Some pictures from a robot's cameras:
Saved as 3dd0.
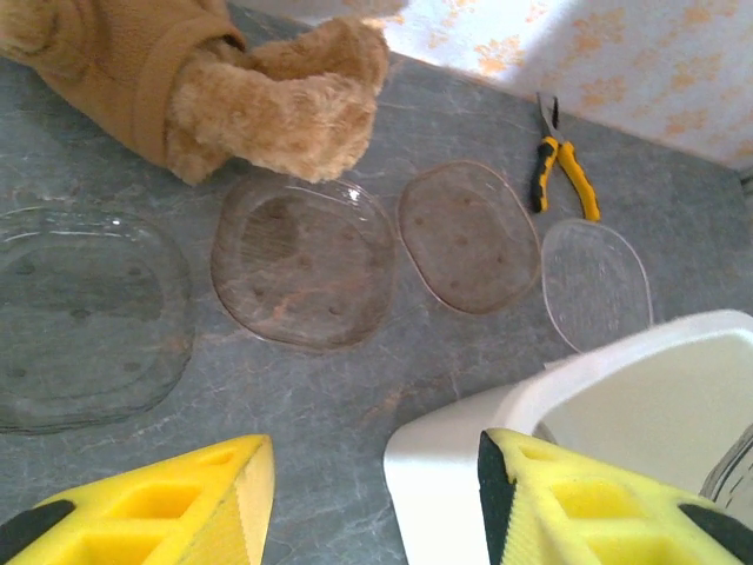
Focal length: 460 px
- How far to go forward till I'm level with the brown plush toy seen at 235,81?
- 22.7 centimeters.
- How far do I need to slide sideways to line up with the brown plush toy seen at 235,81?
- 8.5 centimeters to the left.
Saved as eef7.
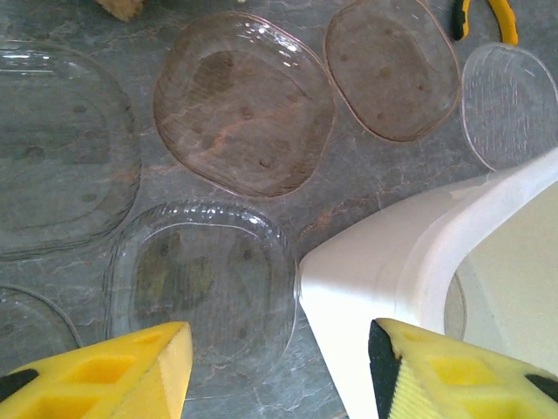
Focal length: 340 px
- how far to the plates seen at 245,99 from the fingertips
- 23.8 centimeters.
